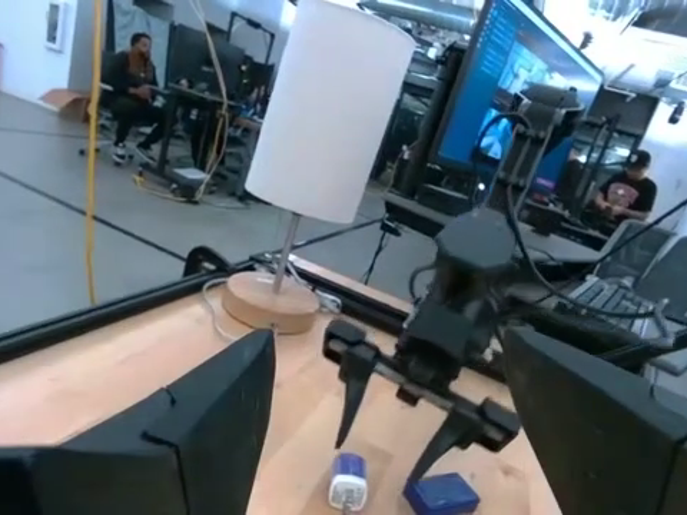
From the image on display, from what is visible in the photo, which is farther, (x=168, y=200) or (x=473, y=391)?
(x=168, y=200)

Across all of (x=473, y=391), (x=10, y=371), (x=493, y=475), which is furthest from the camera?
(x=473, y=391)

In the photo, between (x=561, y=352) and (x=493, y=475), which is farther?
(x=493, y=475)

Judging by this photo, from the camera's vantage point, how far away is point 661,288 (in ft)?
5.907

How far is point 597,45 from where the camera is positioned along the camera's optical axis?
476.6 centimetres

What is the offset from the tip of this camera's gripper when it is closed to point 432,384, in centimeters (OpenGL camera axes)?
(6.7, -8.9, -28.9)

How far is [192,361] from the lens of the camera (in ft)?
1.684

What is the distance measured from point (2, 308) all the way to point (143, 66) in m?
3.409

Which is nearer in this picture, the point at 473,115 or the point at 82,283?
the point at 473,115

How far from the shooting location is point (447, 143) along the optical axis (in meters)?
1.125

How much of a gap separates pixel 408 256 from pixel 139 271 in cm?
213.7

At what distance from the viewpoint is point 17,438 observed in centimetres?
34.7

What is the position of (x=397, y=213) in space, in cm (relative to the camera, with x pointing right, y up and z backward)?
(14.8, 12.0, -128.1)

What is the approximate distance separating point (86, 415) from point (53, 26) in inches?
264.26

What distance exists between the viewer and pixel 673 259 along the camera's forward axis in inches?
74.60

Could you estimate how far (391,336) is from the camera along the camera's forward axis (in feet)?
2.425

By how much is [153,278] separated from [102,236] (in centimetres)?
65.5

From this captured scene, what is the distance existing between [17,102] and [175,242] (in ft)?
13.502

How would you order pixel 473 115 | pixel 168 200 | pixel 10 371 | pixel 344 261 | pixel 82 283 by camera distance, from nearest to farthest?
pixel 10 371
pixel 473 115
pixel 82 283
pixel 344 261
pixel 168 200

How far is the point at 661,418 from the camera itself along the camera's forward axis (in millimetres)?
63

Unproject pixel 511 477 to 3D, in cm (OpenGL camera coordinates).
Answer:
(17.7, -23.2, -48.3)

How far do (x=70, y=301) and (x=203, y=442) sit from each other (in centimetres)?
248.5

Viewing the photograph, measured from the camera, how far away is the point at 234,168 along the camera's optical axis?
5.061 m

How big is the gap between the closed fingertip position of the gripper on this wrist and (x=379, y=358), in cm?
31.4

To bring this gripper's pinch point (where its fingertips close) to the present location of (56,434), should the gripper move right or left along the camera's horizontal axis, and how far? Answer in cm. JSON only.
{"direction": "left", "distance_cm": 23.8}

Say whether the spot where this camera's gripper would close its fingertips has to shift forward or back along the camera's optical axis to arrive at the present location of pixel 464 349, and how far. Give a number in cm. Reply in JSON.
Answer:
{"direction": "forward", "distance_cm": 25.8}

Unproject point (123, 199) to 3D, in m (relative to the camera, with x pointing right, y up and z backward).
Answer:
(-1.851, 0.488, -3.898)
